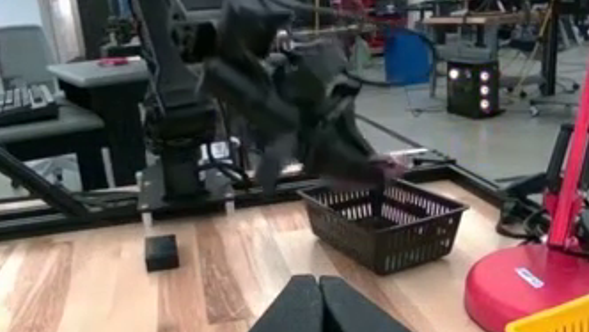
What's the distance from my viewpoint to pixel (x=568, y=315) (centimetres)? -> It's about 36.2 centimetres away.
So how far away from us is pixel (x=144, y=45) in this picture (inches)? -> That's 28.8 inches.
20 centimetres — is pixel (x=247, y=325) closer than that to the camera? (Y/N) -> N
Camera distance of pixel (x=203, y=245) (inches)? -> Approximately 25.5 inches.
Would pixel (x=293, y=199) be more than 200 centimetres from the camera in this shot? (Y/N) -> N
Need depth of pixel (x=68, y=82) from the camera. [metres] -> Pixel (x=68, y=82) sits about 1.267 metres away.
